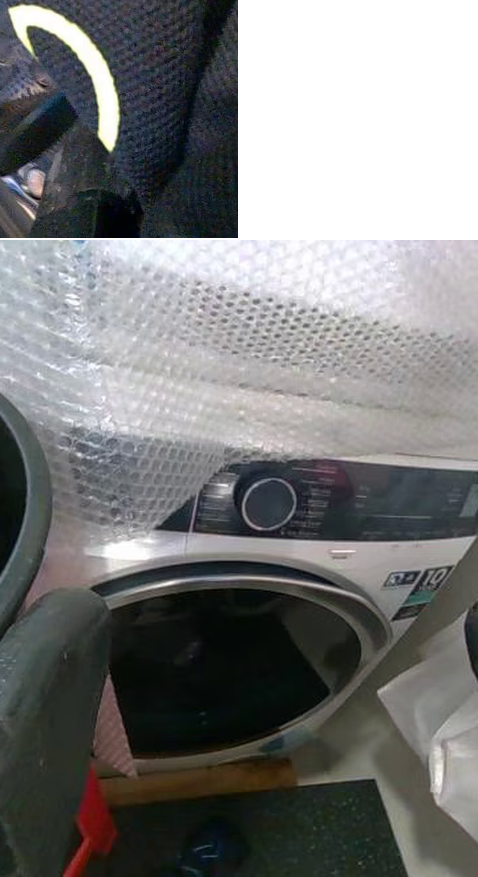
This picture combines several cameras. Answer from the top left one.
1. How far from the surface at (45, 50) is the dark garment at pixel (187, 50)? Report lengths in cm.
Looks like 2.3 cm.
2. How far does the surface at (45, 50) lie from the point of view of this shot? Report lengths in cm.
The camera is 6.1 cm from the surface at (45, 50).
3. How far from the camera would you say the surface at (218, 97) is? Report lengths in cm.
Maybe 5.5 cm.
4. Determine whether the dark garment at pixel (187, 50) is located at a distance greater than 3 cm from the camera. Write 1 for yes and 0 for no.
1
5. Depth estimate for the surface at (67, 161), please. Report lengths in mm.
I'd say 70 mm.
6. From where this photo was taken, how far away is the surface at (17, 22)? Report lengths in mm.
About 61 mm from the camera.
